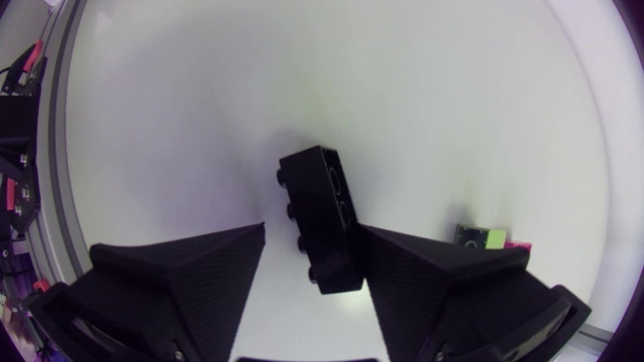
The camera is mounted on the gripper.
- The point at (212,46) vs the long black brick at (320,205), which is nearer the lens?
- the long black brick at (320,205)
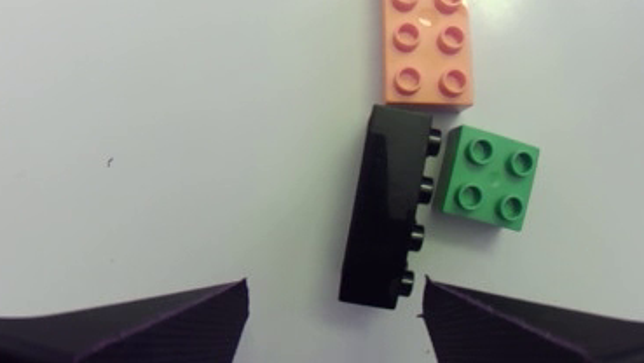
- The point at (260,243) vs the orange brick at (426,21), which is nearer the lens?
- the orange brick at (426,21)
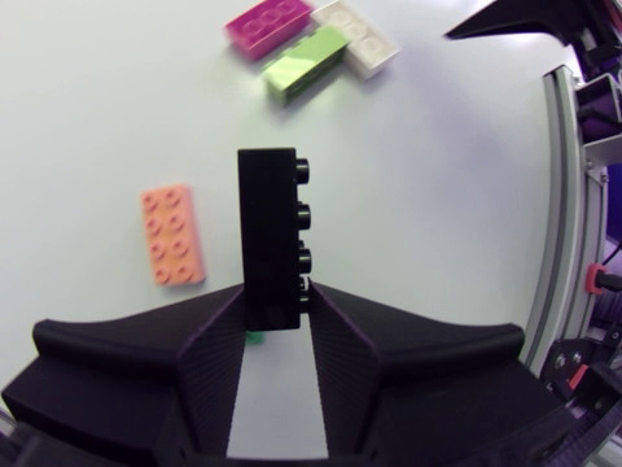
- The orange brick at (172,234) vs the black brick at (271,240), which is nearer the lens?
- the black brick
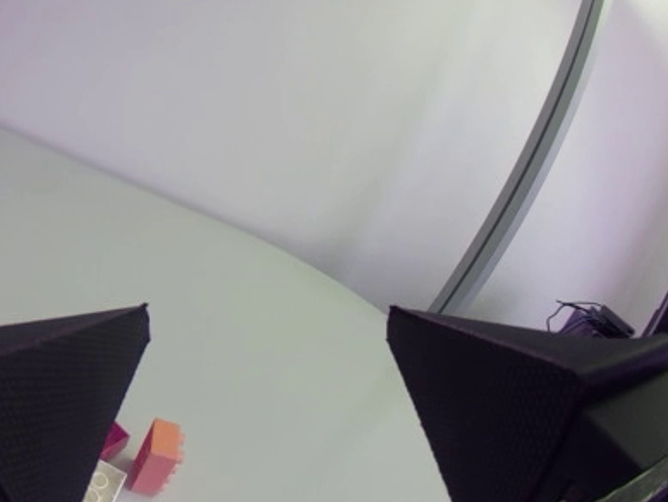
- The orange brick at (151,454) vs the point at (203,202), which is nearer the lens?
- the orange brick at (151,454)
